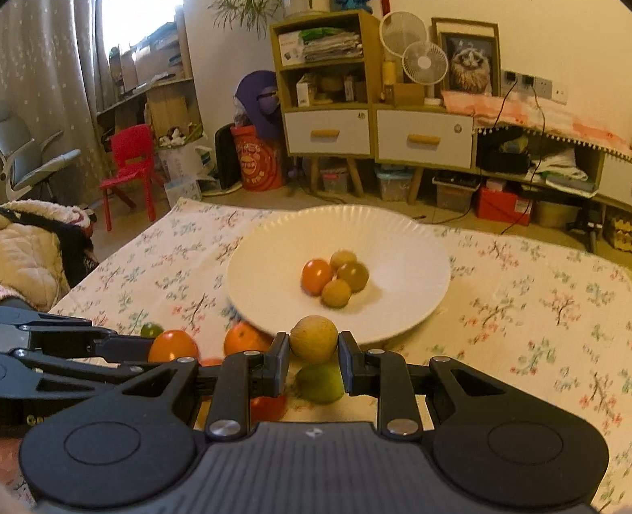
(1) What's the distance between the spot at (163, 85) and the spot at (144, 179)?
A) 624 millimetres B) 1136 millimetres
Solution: A
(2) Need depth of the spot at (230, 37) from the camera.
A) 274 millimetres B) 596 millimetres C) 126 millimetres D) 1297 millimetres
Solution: D
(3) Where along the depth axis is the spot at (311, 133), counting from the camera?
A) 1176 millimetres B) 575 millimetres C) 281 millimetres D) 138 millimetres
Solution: A
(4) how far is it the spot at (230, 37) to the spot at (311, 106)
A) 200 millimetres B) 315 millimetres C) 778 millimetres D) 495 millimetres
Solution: C
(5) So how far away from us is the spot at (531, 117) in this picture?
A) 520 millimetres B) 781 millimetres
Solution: B
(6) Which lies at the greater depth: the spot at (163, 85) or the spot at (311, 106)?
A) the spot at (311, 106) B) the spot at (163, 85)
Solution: B
